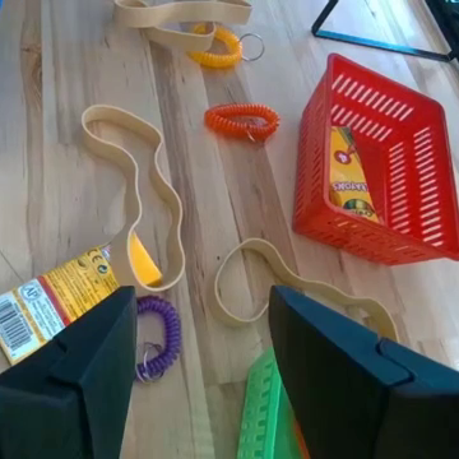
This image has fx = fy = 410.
gripper line to the orange coil, vertical (wrist cam) = Up: 18 mm
end effector line-up move for the yellow crayon pack = Left: 74 mm; down: 60 mm
the orange coil lateral side relative to the gripper = Right
the orange coil offset from the gripper tips along pointing direction = 257 mm
axial distance tip to the yellow crayon pack = 100 mm
